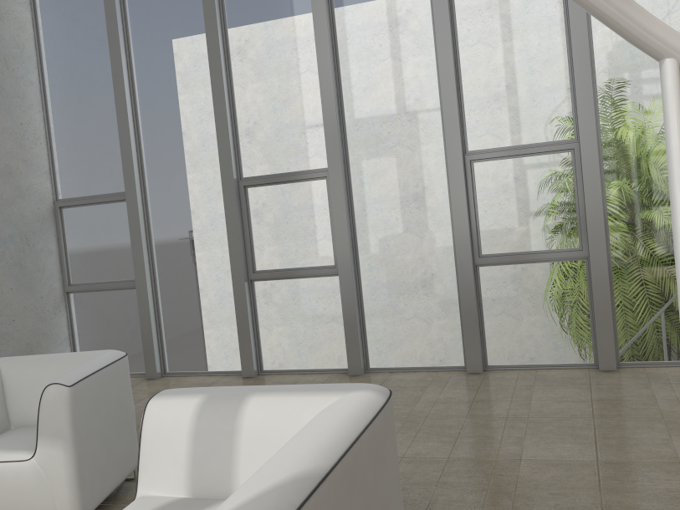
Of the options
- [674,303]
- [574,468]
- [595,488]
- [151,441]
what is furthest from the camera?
[674,303]

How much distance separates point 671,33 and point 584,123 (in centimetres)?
472

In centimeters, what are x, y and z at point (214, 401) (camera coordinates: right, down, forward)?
(-46, 53, 270)

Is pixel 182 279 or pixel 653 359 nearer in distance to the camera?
pixel 653 359

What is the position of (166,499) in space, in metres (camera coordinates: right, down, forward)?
(-0.61, 0.86, 2.62)

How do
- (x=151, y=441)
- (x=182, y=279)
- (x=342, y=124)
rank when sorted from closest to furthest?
(x=151, y=441), (x=342, y=124), (x=182, y=279)

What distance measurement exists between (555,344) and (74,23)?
480 cm

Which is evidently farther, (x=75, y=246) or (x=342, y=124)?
(x=75, y=246)

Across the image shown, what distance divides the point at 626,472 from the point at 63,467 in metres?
2.53

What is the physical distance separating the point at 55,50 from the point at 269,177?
7.70 feet

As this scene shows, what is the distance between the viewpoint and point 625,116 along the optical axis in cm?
515

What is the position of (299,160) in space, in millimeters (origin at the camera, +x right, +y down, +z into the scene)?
(-320, -749, 5874)

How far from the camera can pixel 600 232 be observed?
16.9 feet

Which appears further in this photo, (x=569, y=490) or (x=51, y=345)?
(x=51, y=345)

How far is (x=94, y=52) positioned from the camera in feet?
20.7

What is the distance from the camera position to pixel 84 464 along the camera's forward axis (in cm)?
329

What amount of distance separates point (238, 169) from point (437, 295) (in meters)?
1.89

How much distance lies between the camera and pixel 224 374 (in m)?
6.23

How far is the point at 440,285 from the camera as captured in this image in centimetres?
564

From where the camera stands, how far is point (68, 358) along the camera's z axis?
3.82m

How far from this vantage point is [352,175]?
227 inches

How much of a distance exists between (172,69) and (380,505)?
15.4ft

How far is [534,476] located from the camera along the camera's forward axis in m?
3.52
